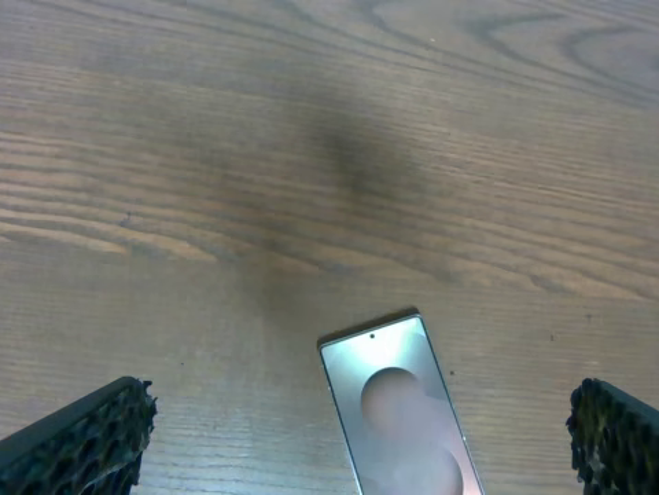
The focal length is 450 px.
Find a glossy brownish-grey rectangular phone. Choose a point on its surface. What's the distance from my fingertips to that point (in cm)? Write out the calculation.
Where the fingertips would meet: at (361, 405), depth: about 9.5 cm
Glossy brownish-grey rectangular phone: at (404, 435), depth: about 29.2 cm
Forward = object depth - fingertip depth = 29.2 - 9.5 = 19.7 cm
Right of the fingertips: about 2.6 cm
Down from the fingertips: about 8.9 cm
Distance = sqrt(forward^2 + right^2 + down^2) = sqrt(19.7^2 + 2.6^2 + 8.9^2) = 21.8 cm
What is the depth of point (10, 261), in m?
0.292
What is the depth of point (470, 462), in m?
0.293
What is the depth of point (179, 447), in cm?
27.6
